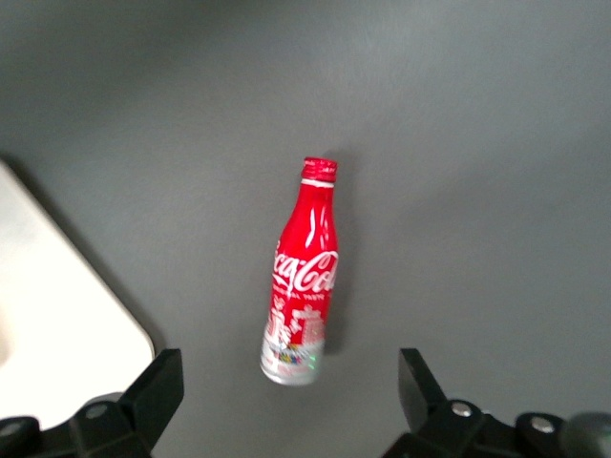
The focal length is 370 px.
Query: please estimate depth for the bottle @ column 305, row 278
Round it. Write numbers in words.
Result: Twenty-seven centimetres
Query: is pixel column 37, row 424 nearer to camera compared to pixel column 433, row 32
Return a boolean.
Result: True
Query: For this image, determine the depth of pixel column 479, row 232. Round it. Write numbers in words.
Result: Thirty-one centimetres
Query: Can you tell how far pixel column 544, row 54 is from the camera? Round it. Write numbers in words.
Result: Twenty-nine centimetres
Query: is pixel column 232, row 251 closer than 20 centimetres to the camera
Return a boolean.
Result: False
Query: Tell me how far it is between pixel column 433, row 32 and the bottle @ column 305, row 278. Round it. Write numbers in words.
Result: Twenty-two centimetres
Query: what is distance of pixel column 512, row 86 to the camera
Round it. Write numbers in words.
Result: Twenty-nine centimetres
